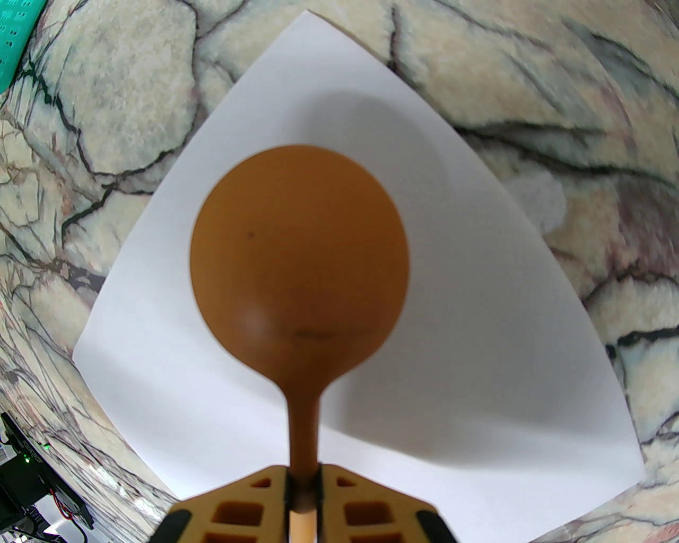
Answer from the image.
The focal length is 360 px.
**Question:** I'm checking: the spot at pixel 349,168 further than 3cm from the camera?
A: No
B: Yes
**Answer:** B

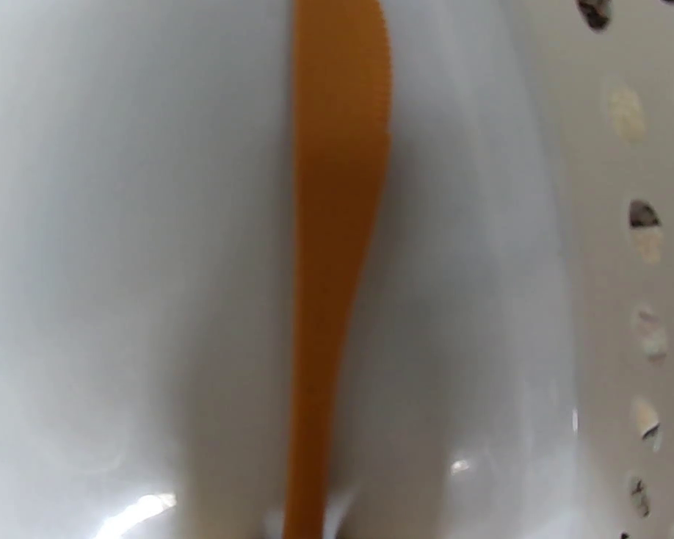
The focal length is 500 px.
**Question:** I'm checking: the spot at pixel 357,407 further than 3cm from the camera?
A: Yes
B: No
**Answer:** A

